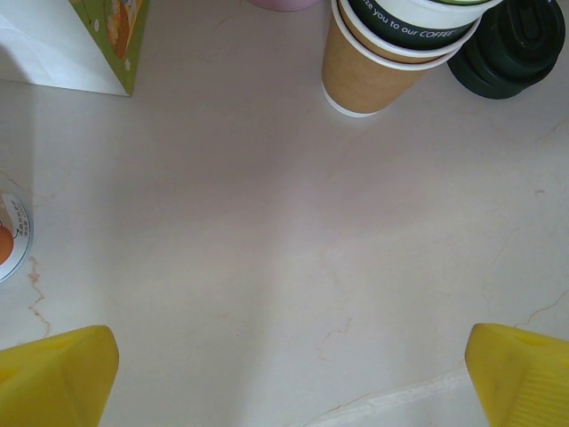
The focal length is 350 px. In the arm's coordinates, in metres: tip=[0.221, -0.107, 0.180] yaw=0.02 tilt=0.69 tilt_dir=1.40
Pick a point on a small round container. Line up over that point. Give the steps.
Small round container: at (16, 230)
Where the gripper would land: (257, 312)
Offset right in the picture ≈ -0.160 m
Offset up in the picture ≈ 0.056 m
Picture right, in the arm's axes = (cos(yaw), sin(yaw)) = (cos(0.02), sin(0.02)) = (1.000, 0.020)
Picture up, in the arm's axes = (-sin(yaw), cos(yaw)) = (-0.020, 1.000)
Move = offset right × picture right + offset up × picture up = -0.160 × (1.000, 0.020) + 0.056 × (-0.020, 1.000) = (-0.161, 0.053) m
New position = tip + move = (0.221, -0.107) + (-0.161, 0.053) = (0.060, -0.054) m
Length of the move = √((-0.161)² + 0.053²) = 0.169 m
Already lined up (within 0.02 m)? 0.169 ≥ 0.02, so no
